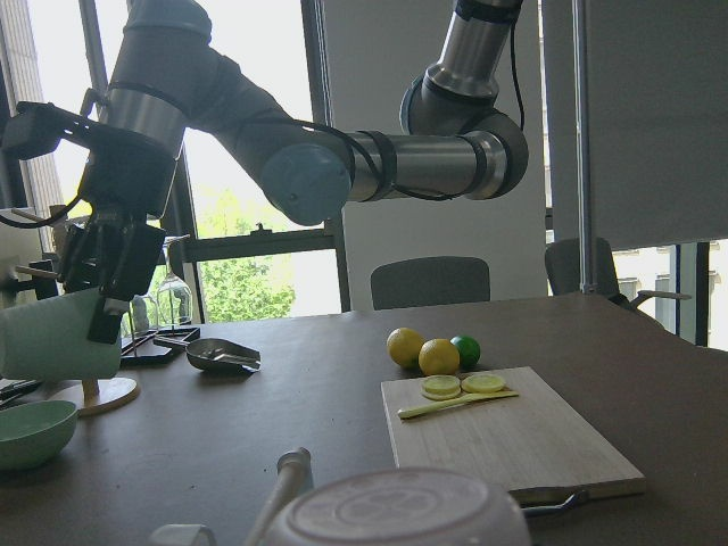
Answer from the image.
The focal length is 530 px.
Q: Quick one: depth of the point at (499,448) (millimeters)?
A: about 613 mm
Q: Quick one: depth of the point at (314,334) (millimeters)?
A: about 1194 mm
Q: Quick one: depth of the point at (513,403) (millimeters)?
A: about 727 mm
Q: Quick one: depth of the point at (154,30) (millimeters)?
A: about 478 mm
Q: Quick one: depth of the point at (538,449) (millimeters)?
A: about 602 mm
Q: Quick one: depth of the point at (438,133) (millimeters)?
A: about 754 mm
